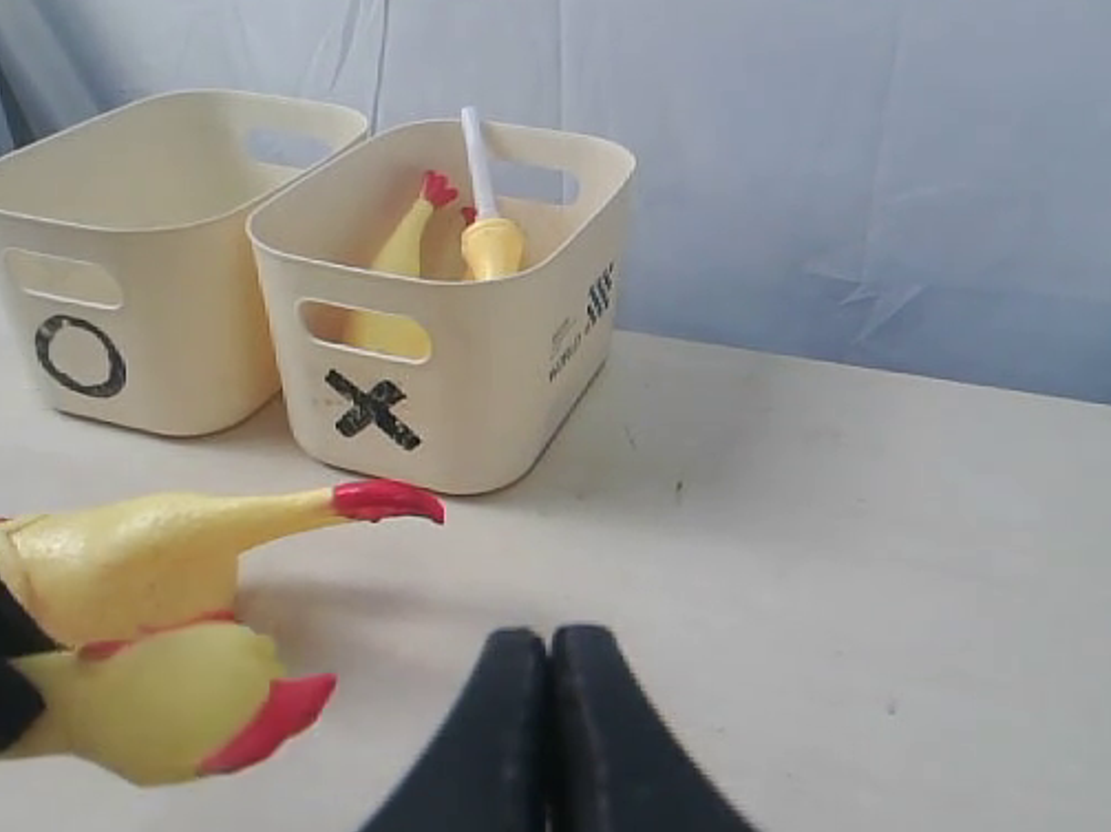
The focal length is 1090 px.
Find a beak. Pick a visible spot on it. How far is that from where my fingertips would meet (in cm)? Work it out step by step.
Where the fingertips would meet: at (544, 703), depth ≈ 12.0 cm
Beak: at (372, 499), depth ≈ 48.7 cm
Forward = object depth - fingertip depth = 48.7 - 12.0 = 36.7 cm
Right of the fingertips ≈ -7.9 cm
Down from the fingertips ≈ 0.6 cm
Total distance = √(forward² + right² + down²) = √(36.7² + (-7.9)² + 0.6²) = 37.5 cm
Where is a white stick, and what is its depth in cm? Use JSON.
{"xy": [487, 201], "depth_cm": 73.3}
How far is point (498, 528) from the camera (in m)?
0.611
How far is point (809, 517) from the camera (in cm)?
62.3
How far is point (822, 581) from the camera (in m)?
0.577
